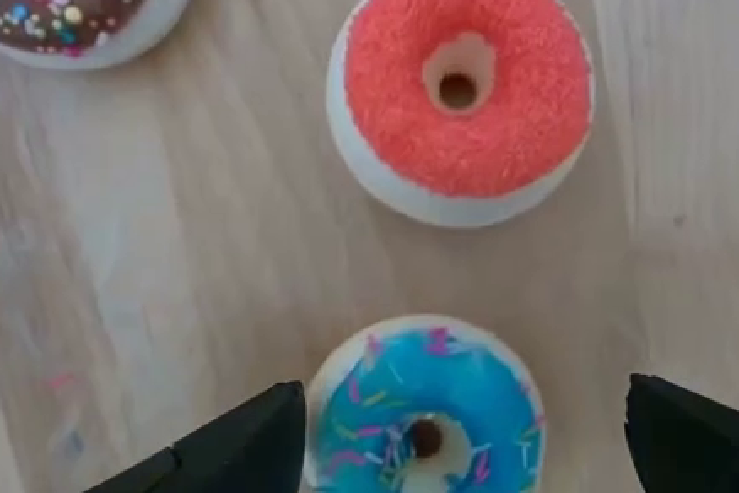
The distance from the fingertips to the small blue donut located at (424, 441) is 0.5 in.
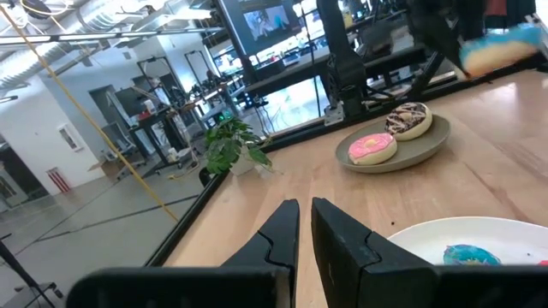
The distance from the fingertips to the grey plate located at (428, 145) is 16.3 in.
